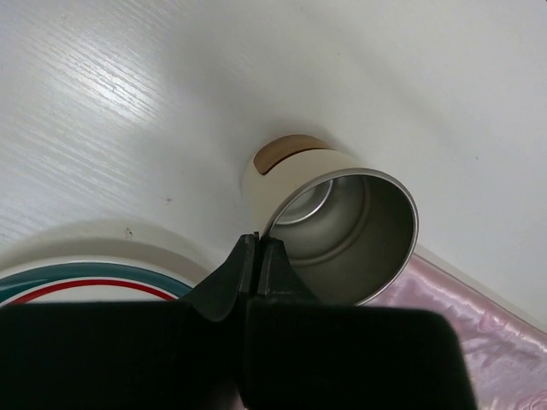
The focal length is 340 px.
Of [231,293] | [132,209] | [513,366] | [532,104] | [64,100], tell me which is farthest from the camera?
[513,366]

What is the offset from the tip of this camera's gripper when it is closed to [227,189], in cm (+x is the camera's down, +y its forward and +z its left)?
(-2.9, 6.4, 2.3)

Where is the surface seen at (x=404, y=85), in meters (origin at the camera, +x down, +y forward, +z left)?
(-0.081, 0.220, -0.086)

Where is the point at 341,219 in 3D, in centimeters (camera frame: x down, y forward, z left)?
(0.7, 20.2, -4.1)

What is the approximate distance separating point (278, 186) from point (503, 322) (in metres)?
0.300

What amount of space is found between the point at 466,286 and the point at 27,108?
1.136 ft

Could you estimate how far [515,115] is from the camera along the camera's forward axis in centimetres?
25.1

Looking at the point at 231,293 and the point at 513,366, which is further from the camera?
the point at 513,366

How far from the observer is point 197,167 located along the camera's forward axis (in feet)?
0.668

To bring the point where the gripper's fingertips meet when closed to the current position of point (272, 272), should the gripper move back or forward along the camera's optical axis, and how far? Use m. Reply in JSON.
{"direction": "back", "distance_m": 0.048}

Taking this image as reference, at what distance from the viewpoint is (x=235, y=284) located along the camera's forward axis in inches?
3.65

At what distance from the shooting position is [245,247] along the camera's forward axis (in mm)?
129

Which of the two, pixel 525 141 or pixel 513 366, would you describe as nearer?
pixel 525 141

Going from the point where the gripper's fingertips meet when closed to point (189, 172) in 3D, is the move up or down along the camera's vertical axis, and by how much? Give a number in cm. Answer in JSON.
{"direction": "up", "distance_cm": 3.8}

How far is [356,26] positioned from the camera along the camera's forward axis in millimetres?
199

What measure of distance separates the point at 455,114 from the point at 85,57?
236 millimetres

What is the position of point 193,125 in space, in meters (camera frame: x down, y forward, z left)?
(-0.048, 0.195, 0.046)

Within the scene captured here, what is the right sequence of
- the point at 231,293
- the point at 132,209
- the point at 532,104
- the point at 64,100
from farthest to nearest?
the point at 532,104
the point at 132,209
the point at 64,100
the point at 231,293

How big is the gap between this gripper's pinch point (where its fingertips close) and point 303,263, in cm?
5.4

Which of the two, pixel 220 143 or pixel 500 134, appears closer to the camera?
pixel 220 143

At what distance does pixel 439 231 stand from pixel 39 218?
281mm

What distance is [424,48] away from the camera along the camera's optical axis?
0.705 feet

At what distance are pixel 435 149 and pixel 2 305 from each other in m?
0.293

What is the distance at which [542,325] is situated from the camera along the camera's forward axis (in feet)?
1.144

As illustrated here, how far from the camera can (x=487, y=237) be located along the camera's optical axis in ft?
0.941

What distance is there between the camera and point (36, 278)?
0.184 metres

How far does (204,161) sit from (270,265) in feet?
0.373
